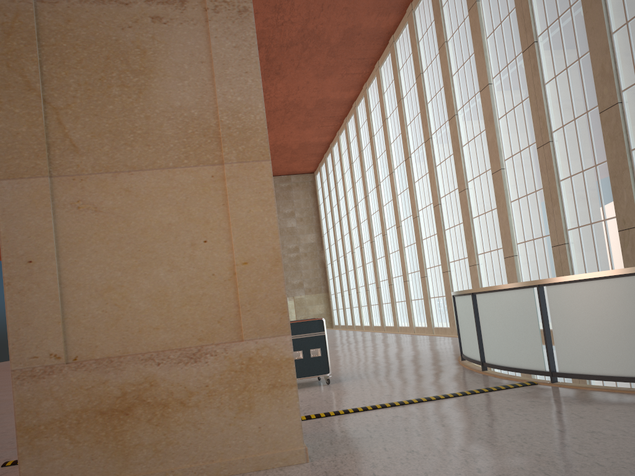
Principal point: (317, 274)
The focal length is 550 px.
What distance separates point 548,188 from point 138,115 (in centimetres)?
1611

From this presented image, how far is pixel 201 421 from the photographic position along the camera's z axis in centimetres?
610

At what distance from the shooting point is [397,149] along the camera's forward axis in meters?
34.2

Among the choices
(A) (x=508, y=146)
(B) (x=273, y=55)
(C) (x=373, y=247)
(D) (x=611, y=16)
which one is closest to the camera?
(D) (x=611, y=16)

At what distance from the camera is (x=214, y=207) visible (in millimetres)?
6360

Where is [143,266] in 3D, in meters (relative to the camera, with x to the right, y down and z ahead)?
(-1.96, -0.08, 6.18)

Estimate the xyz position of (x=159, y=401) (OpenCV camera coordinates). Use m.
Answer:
(-1.74, 1.41, 6.05)

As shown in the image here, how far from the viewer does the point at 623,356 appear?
7.98 meters

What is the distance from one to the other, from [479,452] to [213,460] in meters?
2.88

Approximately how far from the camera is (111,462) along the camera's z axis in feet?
19.4

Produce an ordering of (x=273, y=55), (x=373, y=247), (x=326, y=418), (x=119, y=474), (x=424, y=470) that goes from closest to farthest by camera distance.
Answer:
(x=424, y=470), (x=119, y=474), (x=326, y=418), (x=273, y=55), (x=373, y=247)

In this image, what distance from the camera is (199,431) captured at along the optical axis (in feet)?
20.0

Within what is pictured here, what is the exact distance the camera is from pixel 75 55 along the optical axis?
6262 mm

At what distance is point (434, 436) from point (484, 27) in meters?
20.2

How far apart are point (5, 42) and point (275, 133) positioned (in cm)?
4215

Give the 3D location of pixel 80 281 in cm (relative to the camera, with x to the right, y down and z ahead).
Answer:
(-262, 8, 606)

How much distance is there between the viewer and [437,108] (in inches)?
1085

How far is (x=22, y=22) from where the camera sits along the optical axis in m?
6.17

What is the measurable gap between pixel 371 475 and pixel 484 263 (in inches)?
802

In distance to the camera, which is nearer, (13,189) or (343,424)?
(13,189)

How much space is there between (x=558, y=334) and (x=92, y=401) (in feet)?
23.3

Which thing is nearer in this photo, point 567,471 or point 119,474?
point 567,471
